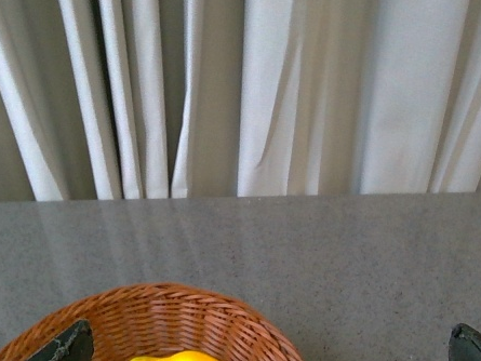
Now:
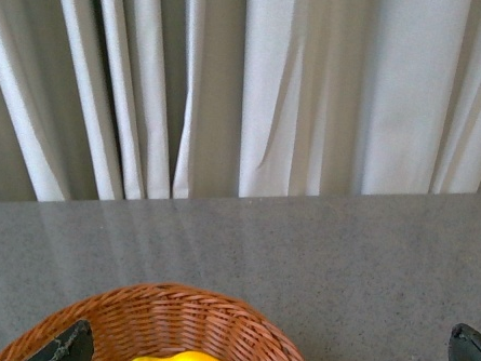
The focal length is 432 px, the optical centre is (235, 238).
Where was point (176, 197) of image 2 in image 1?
[175, 196]
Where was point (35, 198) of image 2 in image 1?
[33, 198]
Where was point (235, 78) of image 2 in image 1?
[233, 77]
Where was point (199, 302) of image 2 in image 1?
[197, 301]
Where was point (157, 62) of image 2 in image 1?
[155, 61]
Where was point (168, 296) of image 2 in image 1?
[166, 296]
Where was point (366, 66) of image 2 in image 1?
[365, 65]
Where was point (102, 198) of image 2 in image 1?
[100, 198]
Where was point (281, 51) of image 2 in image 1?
[279, 50]
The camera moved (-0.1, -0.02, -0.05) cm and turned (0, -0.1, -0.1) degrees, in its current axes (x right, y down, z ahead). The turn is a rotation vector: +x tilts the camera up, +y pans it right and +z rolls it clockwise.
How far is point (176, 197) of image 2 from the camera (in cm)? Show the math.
Match in image 1: (175, 196)
Lens distortion: small
Without the rotation = (175, 196) rotated by (0, 0.1, 0.1) degrees = (176, 196)
Shift in y = 196 − 197 = -1 px, too small to triangulate
Depth by eye ≈ 65.5 cm
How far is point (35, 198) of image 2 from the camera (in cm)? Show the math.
Match in image 1: (33, 198)
Lens distortion: small
Without the rotation = (33, 198) rotated by (0, 0.1, 0.1) degrees = (34, 198)
Shift in x = 34 − 35 = -1 px, too small to triangulate
Depth by eye ≈ 68.9 cm
